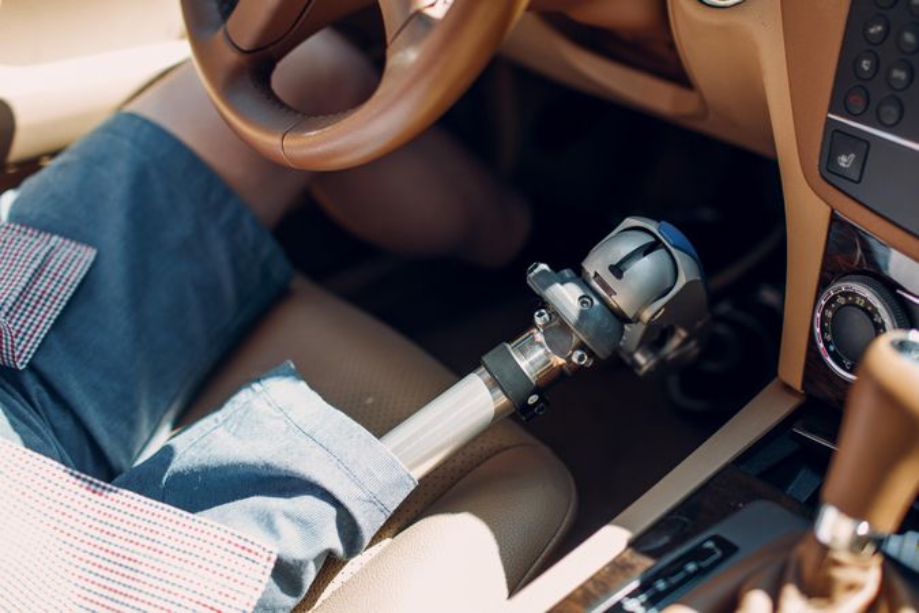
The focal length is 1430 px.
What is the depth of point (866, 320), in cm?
91.1
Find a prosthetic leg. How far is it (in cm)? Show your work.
Position in the image: (571, 337)
Endpoints: (396, 454), (696, 255)
Span in pixels = sqrt((696 - 396)^2 + (454 - 255)^2) = 360 px
True span: about 24.0 cm
Distance from the camera = focal length * true span / span in pixels = 1430 * 24.0 / 360 = 95.3 cm
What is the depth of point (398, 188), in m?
1.313
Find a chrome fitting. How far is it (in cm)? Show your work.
Position in the image: (846, 533)
Endpoints: (817, 519), (877, 548)
Span in pixels = sqrt((877 - 817)^2 + (548 - 519)^2) = 67 px
True span: about 3.6 cm
Distance from the camera = focal length * true span / span in pixels = 1430 * 3.6 / 67 = 76.8 cm
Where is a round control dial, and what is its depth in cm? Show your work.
Position in the image: (854, 320)
Endpoints: (825, 361), (880, 282)
Span in pixels = sqrt((880 - 825)^2 + (361 - 282)^2) = 96 px
True span: about 6.2 cm
Distance from the camera = focal length * true span / span in pixels = 1430 * 6.2 / 96 = 92.4 cm
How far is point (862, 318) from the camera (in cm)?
91.4
